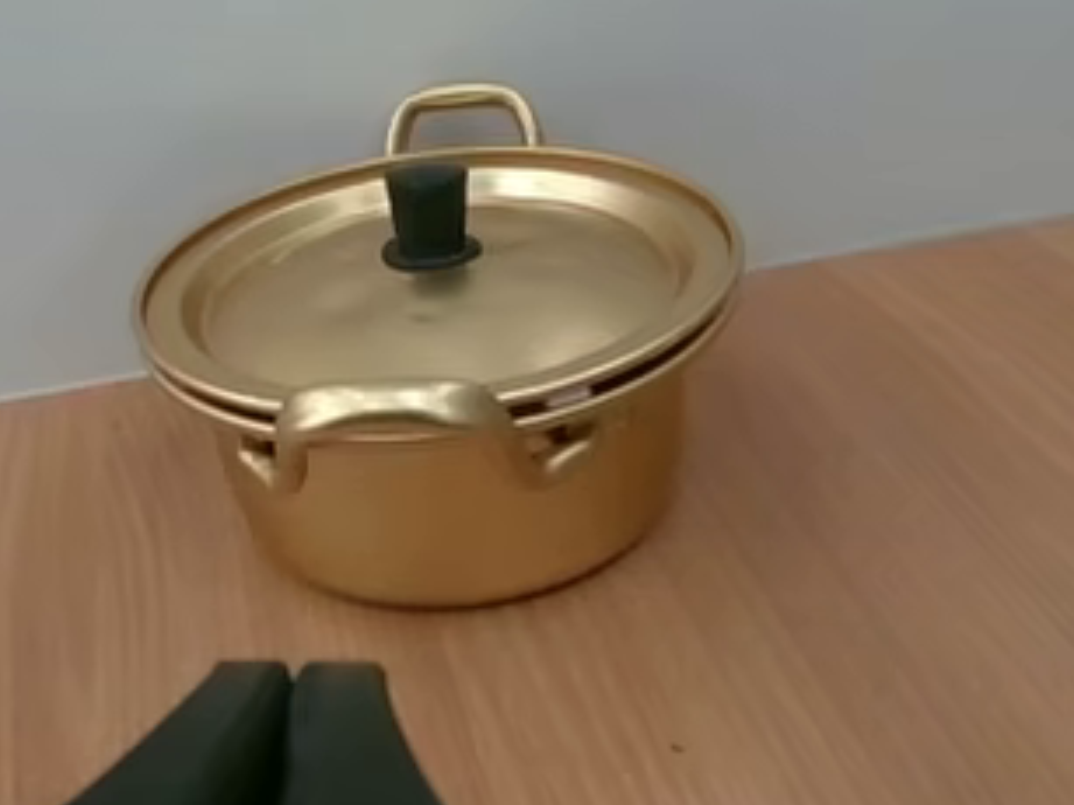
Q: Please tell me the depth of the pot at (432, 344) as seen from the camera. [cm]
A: The camera is 34.2 centimetres from the pot at (432, 344).
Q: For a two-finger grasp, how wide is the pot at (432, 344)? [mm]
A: That'd be about 161 millimetres.
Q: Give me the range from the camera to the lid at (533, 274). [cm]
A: 36.8 centimetres or so.
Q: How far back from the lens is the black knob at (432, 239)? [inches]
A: About 14.6 inches from the camera.
